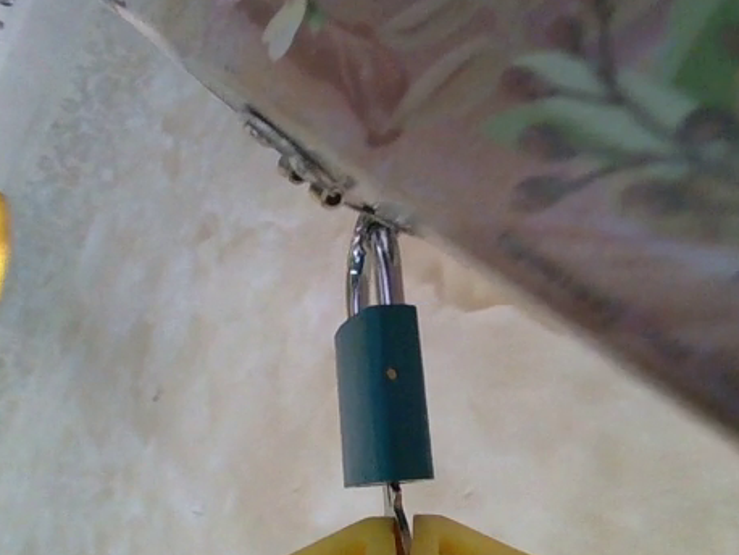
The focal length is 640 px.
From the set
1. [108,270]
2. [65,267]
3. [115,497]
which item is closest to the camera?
[115,497]

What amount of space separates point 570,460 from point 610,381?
0.057 ft

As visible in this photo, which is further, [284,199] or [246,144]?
[246,144]

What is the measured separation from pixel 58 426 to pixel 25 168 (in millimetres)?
284

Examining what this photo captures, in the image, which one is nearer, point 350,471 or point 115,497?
point 350,471

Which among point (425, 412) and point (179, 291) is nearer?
point (425, 412)

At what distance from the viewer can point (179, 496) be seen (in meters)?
0.212

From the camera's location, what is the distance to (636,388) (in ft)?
0.387

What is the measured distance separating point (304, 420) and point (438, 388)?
48 millimetres

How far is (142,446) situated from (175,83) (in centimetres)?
19.2

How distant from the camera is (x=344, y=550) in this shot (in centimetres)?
7.9

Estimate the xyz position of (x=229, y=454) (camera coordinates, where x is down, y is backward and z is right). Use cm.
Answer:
(5.6, -20.0, -4.4)

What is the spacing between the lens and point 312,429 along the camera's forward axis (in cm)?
17.7

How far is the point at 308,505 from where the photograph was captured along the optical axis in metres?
0.168

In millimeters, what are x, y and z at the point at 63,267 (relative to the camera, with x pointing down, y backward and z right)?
(-6, -369, -175)

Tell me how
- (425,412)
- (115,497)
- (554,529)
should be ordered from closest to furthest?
(425,412) → (554,529) → (115,497)

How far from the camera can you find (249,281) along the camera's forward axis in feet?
0.739

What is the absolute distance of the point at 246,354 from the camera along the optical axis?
0.212 m

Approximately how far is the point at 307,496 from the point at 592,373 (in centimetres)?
8.6

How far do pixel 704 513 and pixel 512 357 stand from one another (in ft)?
0.163

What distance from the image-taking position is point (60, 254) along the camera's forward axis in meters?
0.381

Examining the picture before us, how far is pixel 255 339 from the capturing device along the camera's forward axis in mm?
211

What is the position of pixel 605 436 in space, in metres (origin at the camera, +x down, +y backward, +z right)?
(0.031, -0.119, 0.046)
